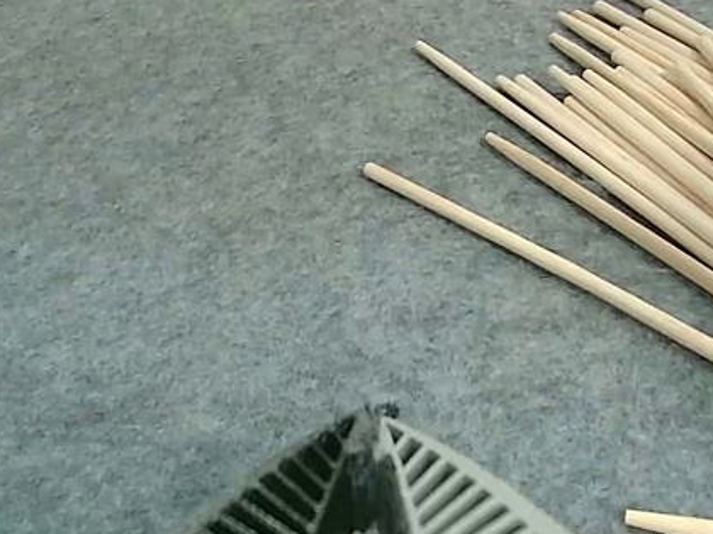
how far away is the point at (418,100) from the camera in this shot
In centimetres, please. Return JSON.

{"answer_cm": 32.2}

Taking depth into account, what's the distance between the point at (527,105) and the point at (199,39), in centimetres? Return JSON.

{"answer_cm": 17.7}

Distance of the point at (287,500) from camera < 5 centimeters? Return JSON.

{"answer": false}

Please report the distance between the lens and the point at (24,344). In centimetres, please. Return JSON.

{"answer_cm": 27.4}

